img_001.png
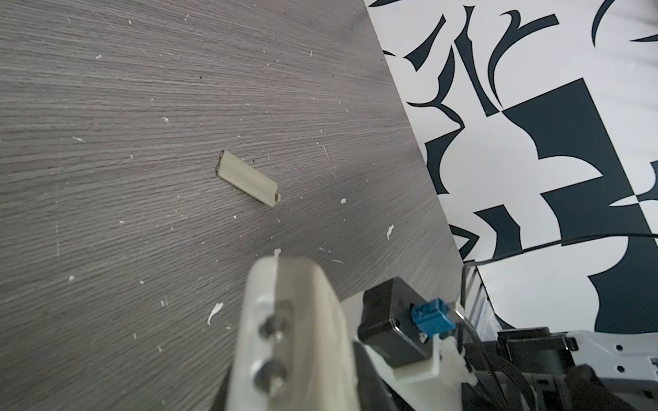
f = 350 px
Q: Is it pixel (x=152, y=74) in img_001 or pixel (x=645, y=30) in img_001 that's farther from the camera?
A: pixel (x=645, y=30) in img_001
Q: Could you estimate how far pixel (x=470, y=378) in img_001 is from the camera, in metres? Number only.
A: 0.244
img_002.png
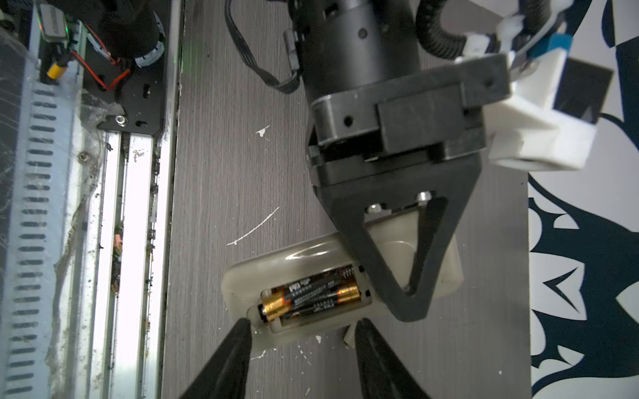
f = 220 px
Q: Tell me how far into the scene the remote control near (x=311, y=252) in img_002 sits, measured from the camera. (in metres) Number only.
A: 0.120
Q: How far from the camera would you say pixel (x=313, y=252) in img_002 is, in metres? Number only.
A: 0.120
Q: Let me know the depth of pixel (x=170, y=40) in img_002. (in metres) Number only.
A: 0.267
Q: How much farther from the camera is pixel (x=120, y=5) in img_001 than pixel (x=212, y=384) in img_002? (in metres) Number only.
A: 0.164
